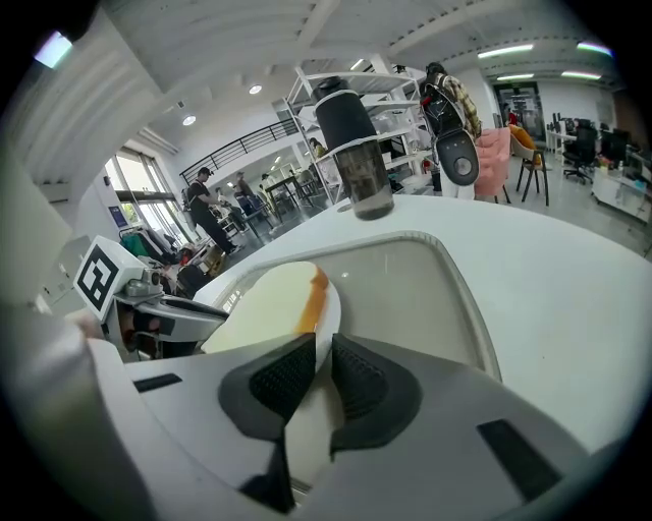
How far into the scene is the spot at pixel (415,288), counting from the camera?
about 126 mm

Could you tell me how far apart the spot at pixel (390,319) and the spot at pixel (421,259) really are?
about 76 mm

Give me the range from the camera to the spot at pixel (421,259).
about 148 mm

